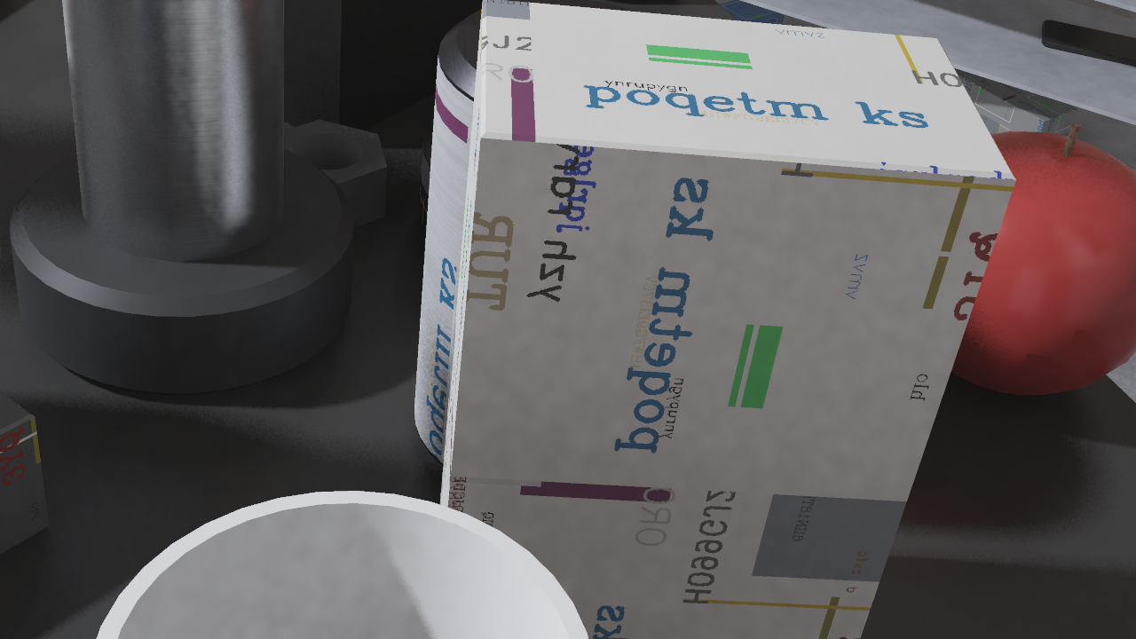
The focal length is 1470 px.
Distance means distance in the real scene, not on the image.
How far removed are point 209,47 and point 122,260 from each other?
0.232 feet

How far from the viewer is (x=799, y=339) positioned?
285 millimetres

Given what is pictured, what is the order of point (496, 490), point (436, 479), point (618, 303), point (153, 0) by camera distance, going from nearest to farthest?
1. point (618, 303)
2. point (496, 490)
3. point (153, 0)
4. point (436, 479)

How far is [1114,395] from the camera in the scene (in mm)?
474

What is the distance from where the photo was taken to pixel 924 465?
17.12 inches

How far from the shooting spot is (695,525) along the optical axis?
12.34 inches

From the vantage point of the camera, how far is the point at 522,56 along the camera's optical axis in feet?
0.921

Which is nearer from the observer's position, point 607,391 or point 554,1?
point 607,391

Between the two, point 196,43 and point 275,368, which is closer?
point 196,43

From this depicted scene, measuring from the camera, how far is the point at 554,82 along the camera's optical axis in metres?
0.273

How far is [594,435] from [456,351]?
0.041m

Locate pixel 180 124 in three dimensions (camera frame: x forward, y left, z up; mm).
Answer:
(390, 103, 52)

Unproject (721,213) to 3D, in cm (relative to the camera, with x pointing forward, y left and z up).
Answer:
(26.7, -2.8, 1.9)

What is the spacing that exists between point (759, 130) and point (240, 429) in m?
0.204

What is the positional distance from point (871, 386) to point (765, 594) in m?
0.061

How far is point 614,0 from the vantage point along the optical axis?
0.679 metres

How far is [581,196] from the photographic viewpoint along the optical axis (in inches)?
10.36

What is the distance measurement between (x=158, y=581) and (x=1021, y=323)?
0.280m

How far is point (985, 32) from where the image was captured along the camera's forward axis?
6.235 ft

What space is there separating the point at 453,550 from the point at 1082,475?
0.260 metres

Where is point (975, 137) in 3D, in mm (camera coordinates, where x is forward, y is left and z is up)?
(275, -76, 34)

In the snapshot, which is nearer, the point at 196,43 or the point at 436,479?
the point at 196,43

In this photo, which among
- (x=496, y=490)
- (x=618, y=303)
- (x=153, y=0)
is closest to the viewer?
(x=618, y=303)
